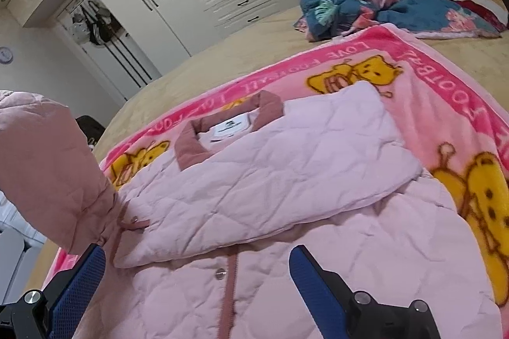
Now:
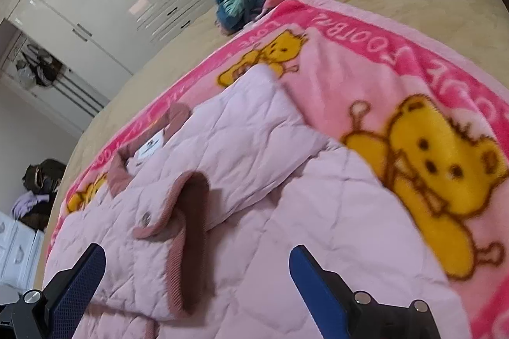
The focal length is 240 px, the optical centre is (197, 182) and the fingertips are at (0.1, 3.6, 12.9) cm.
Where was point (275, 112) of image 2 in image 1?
[386, 130]
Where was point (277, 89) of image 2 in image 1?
[385, 110]
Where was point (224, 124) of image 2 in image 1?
[339, 127]
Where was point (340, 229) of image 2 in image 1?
[435, 245]
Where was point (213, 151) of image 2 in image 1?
[327, 148]
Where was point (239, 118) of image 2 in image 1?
[354, 126]
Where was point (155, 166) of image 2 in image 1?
[249, 146]
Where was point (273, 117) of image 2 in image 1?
[385, 134]
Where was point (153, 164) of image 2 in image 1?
[245, 143]
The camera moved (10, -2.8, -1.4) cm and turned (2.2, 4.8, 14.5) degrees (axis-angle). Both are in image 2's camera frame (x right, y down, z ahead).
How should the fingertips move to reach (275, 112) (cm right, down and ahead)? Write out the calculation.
In image 1: (386, 130)
Lens distortion: too large to triangulate
Depth by eye ≈ 25.3 cm
Right of the camera ≈ 8.8 cm
Down from the camera ≈ -7.9 cm
Offset = (right, down, depth) − fingertips = (8.8, -7.9, 25.3) − (0.1, 3.6, 12.9) = (8.7, -11.5, 12.4) cm
Between the fingers? no
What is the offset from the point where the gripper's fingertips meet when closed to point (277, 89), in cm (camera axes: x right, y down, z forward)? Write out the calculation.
In image 1: (385, 110)
Lens distortion: too large to triangulate
Depth by eye ≈ 27.2 cm
Right of the camera ≈ 10.0 cm
Down from the camera ≈ -11.7 cm
Offset = (right, down, depth) − fingertips = (10.0, -11.7, 27.2) − (0.1, 3.6, 12.9) = (9.9, -15.3, 14.3) cm
Between the fingers? no
